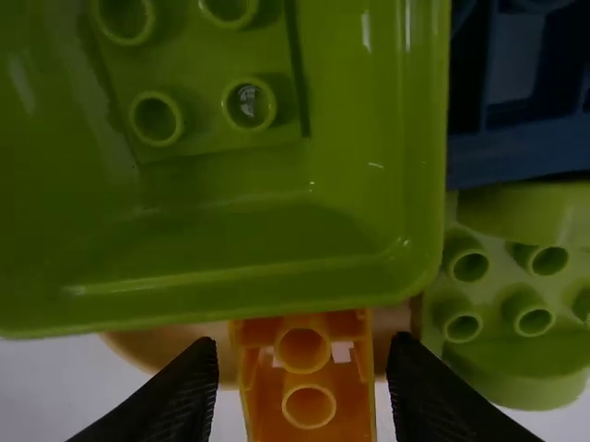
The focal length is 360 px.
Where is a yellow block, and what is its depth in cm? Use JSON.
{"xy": [309, 378], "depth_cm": 7.5}
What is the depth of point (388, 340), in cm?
9.2
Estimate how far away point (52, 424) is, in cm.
13.6
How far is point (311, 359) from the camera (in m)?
0.07
